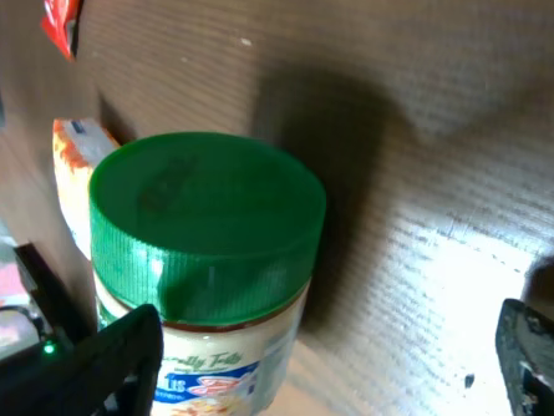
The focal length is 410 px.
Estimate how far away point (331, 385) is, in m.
0.161
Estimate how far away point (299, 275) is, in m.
0.112
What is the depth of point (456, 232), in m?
0.107
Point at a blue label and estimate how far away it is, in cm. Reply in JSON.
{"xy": [183, 386], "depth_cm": 11.0}
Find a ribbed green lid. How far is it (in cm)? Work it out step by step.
Pixel: (208, 203)
Opposite edges: (91, 223), (319, 235)
Span in the image = sqrt((319 - 91)^2 + (235 - 223)^2) = 228 px
True span: about 5.8 cm
Distance = focal length * true span / span in the image = 410 * 5.8 / 228 = 10.4 cm
